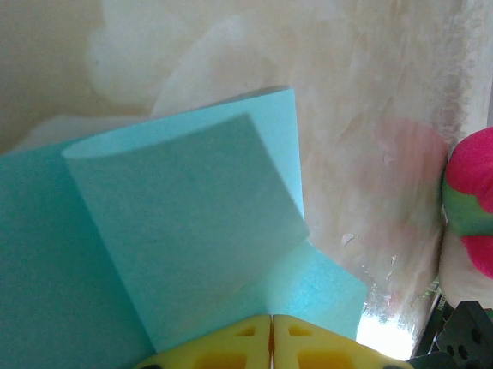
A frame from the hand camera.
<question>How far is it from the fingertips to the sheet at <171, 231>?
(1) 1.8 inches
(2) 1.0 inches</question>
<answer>(1) 1.8 inches</answer>
